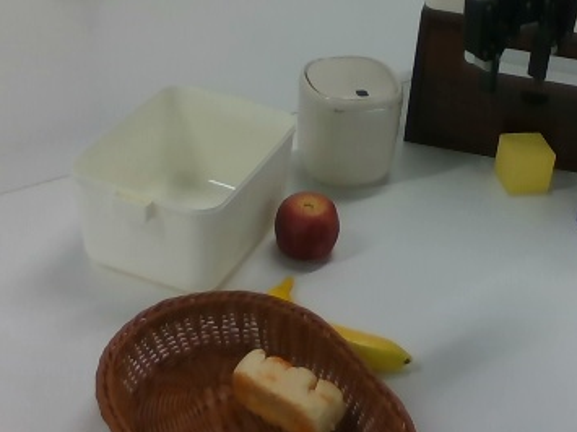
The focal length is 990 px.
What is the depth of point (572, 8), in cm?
100.7
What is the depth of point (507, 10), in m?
0.957
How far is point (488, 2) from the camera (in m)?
0.933
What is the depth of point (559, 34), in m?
1.022
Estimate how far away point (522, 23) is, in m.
0.967
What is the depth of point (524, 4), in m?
0.955
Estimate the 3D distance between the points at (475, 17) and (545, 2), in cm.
7.6
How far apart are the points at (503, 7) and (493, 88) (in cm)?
8.5
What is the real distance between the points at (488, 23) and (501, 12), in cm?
3.2
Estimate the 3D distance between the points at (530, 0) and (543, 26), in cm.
5.5
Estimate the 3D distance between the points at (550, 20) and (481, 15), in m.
0.090
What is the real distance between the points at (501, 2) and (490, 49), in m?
0.049
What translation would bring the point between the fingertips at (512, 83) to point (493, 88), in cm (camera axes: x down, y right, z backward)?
0.8, -2.4, 3.0
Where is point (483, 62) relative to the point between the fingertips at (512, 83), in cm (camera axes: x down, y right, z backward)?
-1.7, -3.5, 3.6
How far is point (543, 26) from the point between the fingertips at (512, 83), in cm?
6.6
